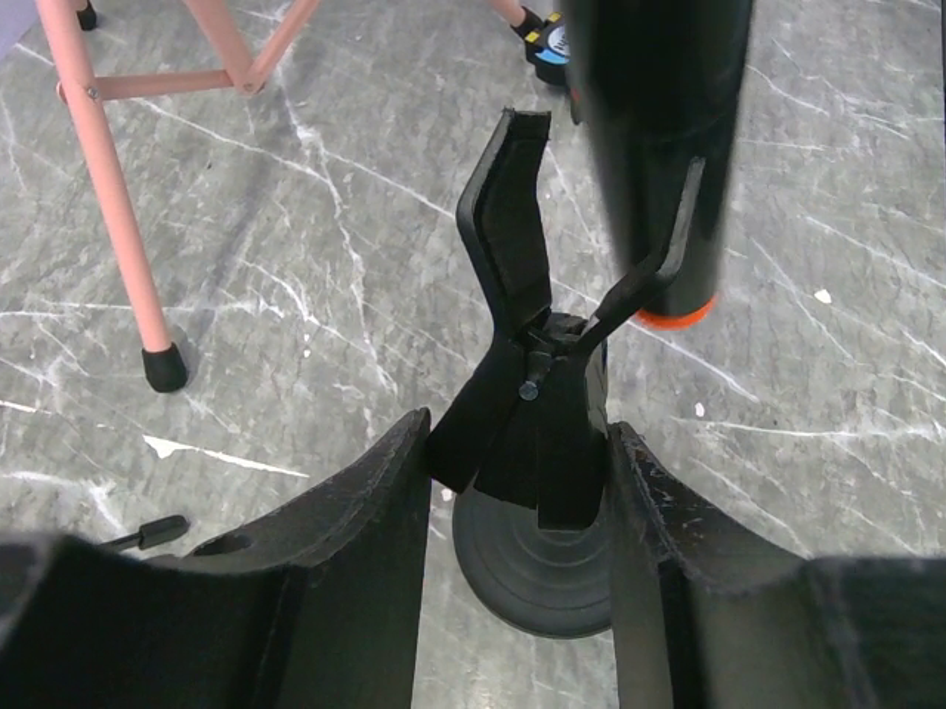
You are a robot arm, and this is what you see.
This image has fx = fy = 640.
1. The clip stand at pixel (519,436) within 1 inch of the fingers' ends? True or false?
True
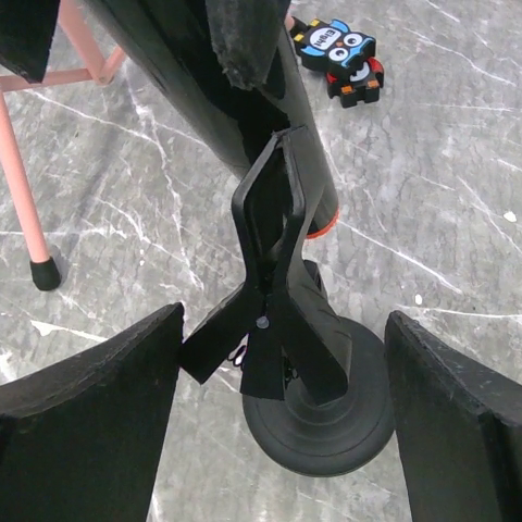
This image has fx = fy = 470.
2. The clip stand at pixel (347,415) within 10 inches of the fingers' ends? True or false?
True
